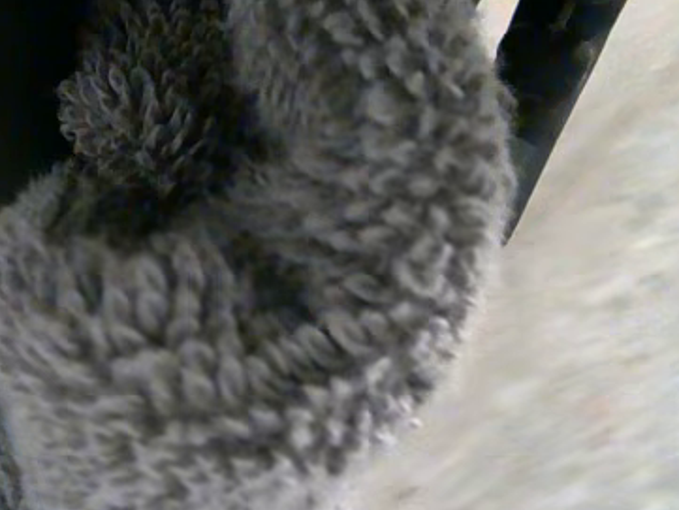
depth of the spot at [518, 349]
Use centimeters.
approximately 55.6 cm

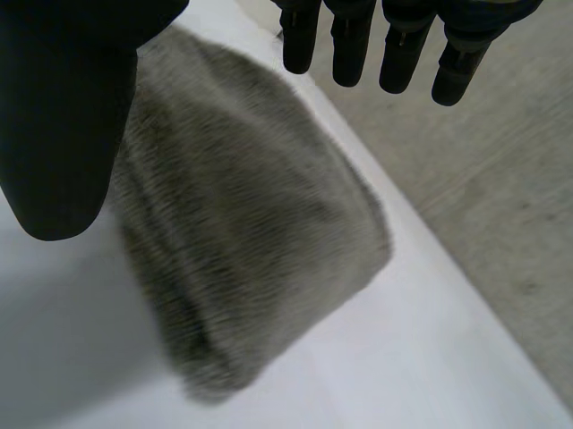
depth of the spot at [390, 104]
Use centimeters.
approximately 73.2 cm

